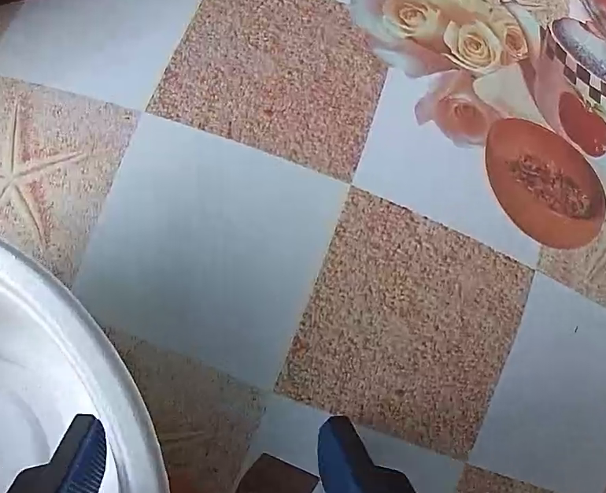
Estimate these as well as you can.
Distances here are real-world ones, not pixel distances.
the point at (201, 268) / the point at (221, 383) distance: 36 mm
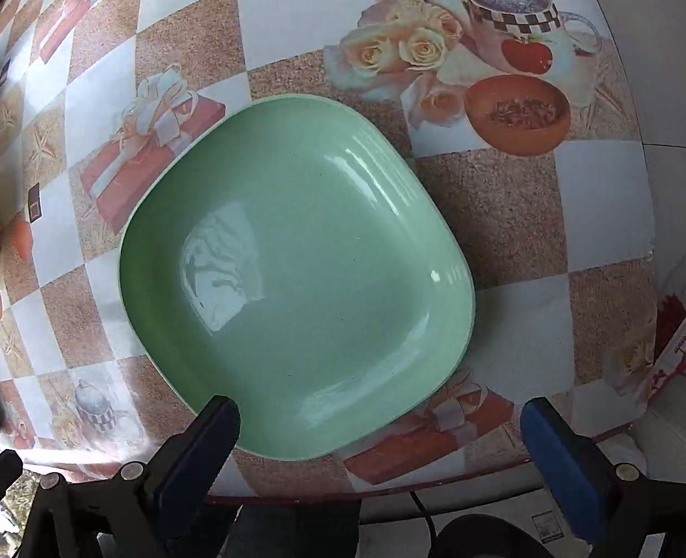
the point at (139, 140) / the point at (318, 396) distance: 224 mm
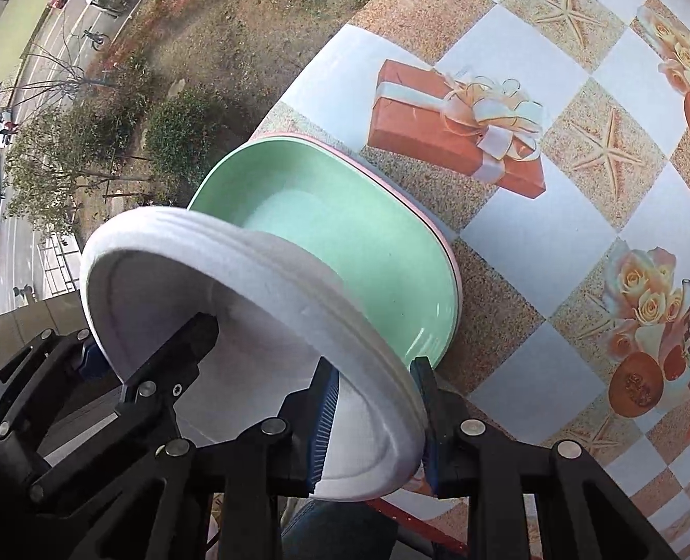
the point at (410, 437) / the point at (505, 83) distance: 176 mm
